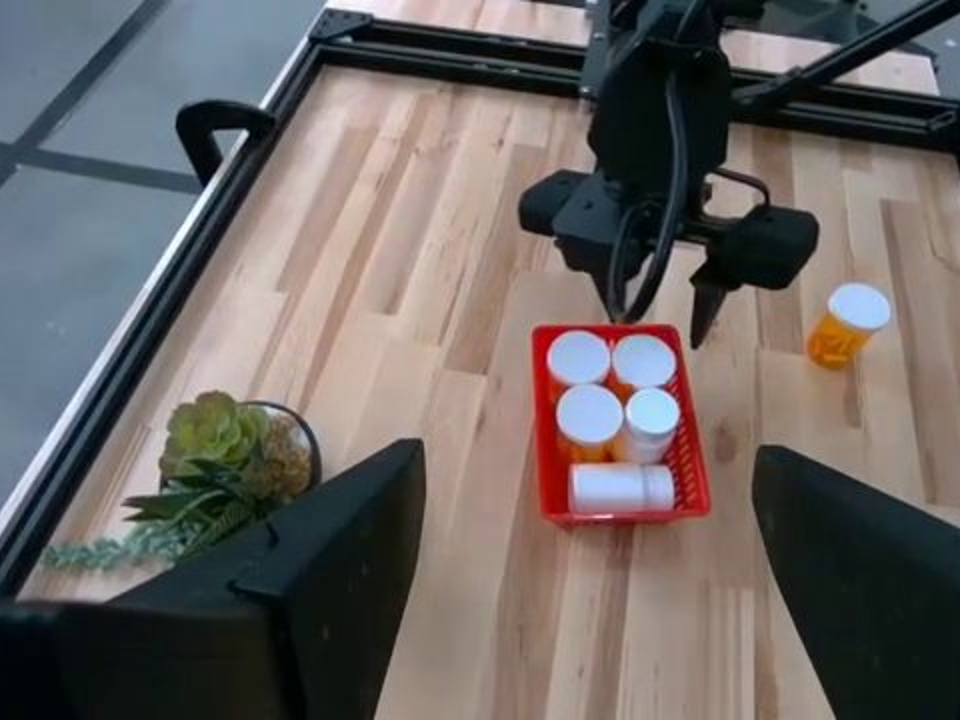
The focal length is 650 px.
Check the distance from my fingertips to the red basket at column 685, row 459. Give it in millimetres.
Close to 362 millimetres.
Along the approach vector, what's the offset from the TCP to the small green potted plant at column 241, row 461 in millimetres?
About 261 millimetres, forward only.
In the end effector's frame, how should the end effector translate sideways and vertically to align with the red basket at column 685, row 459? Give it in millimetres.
The alignment correction needed for the red basket at column 685, row 459 in the gripper frame is 91 millimetres right and 162 millimetres down.
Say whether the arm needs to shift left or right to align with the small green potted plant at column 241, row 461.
Left for the small green potted plant at column 241, row 461.
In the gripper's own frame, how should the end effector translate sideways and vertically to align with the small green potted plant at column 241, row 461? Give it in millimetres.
Move the gripper 198 millimetres left and 137 millimetres down.
